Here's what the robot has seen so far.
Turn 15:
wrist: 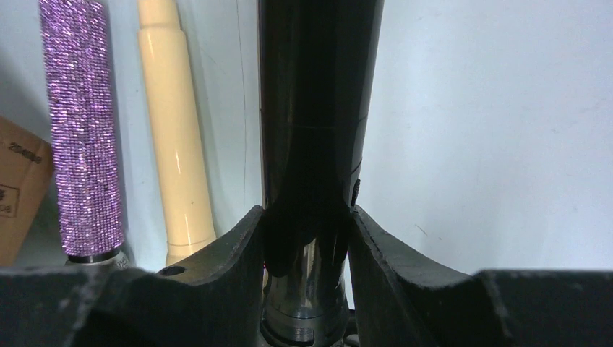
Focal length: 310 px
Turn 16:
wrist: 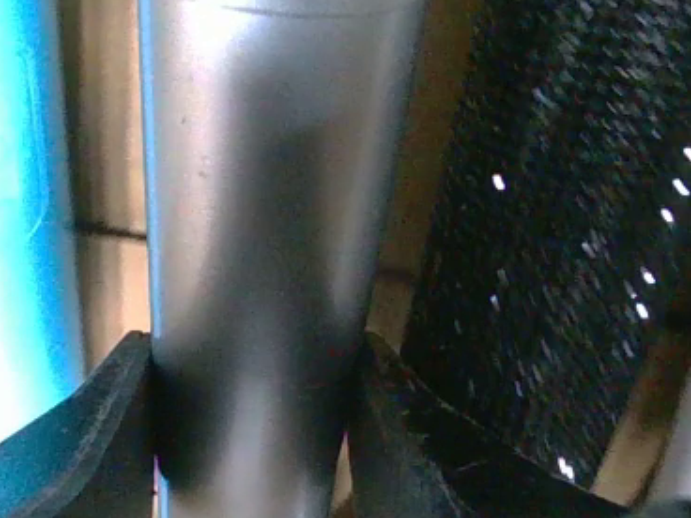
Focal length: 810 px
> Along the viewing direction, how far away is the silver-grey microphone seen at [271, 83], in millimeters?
Looks like 90 mm.
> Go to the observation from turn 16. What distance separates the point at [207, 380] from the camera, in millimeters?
It's about 115 mm away.
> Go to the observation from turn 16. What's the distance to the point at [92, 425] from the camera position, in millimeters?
It's roughly 95 mm from the lens.
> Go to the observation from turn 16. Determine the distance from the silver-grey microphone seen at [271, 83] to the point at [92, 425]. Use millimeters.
It's about 46 mm.
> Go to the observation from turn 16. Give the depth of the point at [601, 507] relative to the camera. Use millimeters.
That's 76 mm.
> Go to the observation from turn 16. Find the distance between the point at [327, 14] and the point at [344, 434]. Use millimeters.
About 80 mm apart.
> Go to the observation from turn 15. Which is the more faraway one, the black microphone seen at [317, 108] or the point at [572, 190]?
The point at [572, 190] is more distant.
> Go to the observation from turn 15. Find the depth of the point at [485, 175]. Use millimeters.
The depth is 236 mm.
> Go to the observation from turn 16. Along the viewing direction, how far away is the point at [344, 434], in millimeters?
Roughly 142 mm.
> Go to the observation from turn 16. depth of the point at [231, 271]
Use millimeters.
104 mm.
